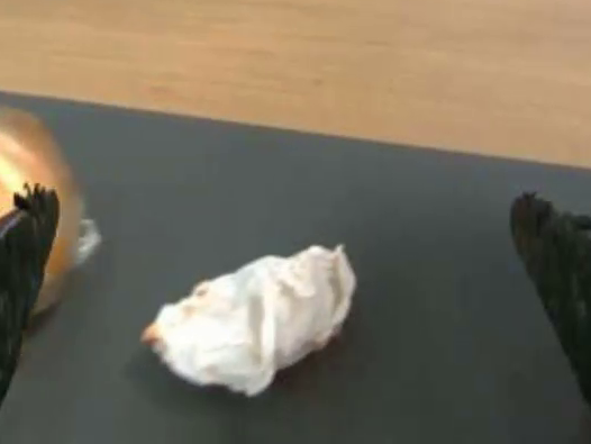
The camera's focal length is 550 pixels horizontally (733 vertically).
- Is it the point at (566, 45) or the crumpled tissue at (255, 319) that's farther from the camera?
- The point at (566, 45).
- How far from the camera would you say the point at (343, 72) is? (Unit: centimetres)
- Around 37.1 centimetres.
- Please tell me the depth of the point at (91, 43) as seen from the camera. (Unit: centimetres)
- Around 35.8 centimetres.
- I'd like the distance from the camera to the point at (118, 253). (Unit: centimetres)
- Around 24.0 centimetres.
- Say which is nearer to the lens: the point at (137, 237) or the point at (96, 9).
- The point at (137, 237).
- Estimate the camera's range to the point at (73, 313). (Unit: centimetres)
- Around 21.6 centimetres.
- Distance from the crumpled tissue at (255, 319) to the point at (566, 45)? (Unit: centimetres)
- Around 36.1 centimetres.
